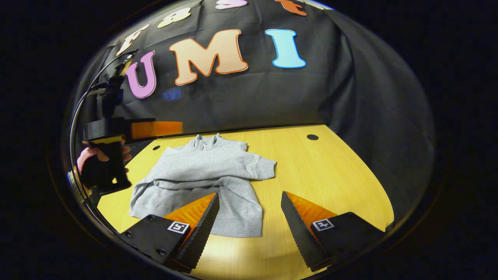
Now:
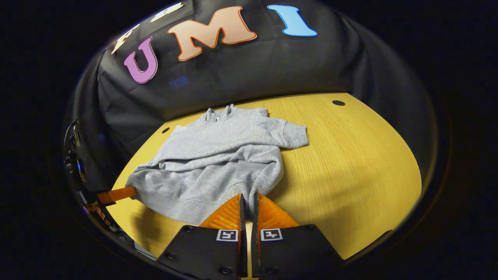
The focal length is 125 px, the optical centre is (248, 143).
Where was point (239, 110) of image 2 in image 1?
[223, 141]
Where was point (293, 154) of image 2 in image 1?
[261, 184]
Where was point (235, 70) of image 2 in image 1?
[224, 101]
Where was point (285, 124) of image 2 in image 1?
[259, 159]
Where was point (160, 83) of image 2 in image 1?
[155, 101]
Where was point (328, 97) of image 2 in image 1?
[304, 131]
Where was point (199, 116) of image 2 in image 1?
[188, 140]
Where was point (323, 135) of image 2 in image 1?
[289, 169]
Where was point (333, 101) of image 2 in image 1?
[308, 135]
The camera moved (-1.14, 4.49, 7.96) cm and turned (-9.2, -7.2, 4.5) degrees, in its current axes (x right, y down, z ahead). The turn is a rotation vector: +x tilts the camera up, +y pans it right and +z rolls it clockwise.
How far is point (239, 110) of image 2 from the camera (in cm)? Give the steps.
In image 1: (223, 141)
Lens distortion: too large to triangulate
Depth ~ 43.1 cm
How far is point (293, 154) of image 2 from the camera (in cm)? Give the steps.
In image 1: (261, 184)
Lens distortion: too large to triangulate
Depth ~ 25.0 cm
